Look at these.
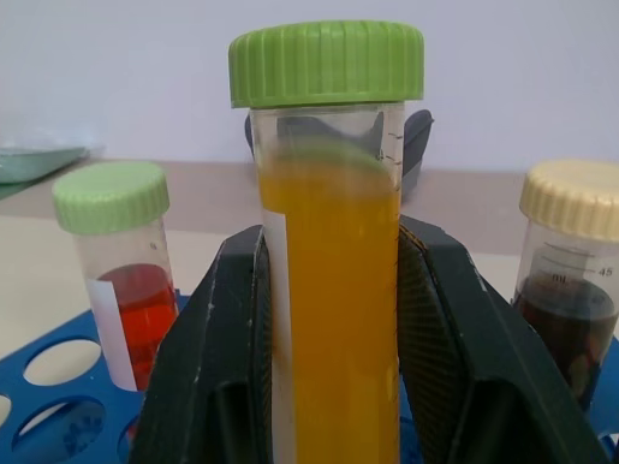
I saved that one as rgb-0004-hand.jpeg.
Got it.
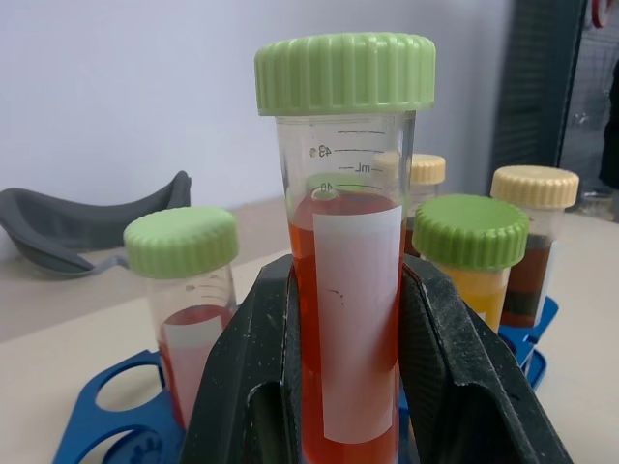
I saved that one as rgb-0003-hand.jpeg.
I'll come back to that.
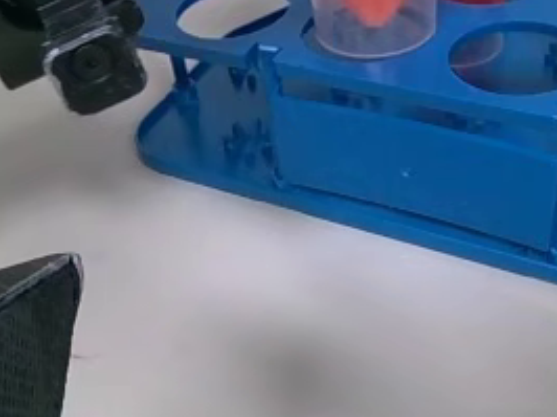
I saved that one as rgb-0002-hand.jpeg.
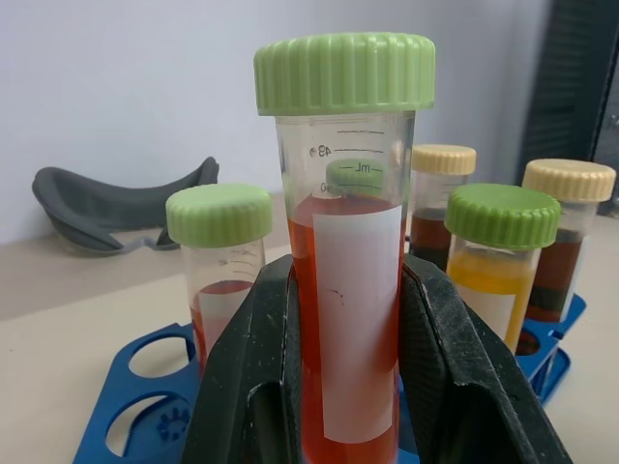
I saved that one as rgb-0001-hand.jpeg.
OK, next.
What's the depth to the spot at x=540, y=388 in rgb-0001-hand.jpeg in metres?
0.195 m or so.

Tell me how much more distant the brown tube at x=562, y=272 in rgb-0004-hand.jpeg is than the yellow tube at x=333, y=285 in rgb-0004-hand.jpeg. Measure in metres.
The brown tube at x=562, y=272 in rgb-0004-hand.jpeg is farther by 0.074 m.

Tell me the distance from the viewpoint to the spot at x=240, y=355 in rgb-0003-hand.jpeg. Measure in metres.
The spot at x=240, y=355 in rgb-0003-hand.jpeg sits about 0.062 m away.

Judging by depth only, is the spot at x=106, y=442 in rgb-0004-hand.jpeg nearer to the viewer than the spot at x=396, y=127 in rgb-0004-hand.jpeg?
no

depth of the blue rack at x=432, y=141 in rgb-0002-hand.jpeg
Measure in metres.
Approximately 0.185 m.

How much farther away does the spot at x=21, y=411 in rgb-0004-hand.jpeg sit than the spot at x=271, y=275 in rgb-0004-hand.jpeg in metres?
Around 0.071 m, I think.

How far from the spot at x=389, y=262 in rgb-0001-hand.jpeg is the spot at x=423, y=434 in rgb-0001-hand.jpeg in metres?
Just about 0.032 m.

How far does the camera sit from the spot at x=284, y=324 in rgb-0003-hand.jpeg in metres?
Around 0.068 m.

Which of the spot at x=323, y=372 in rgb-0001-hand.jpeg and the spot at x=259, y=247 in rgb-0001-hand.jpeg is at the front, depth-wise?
The closer one is the spot at x=323, y=372 in rgb-0001-hand.jpeg.

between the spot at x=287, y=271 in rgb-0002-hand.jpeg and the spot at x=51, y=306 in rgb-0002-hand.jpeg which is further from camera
It would be the spot at x=287, y=271 in rgb-0002-hand.jpeg.

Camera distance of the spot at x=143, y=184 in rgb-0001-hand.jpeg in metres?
Depth: 0.497 m.

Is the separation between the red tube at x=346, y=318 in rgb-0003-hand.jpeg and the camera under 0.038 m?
no

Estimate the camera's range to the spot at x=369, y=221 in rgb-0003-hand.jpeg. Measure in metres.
Approximately 0.074 m.

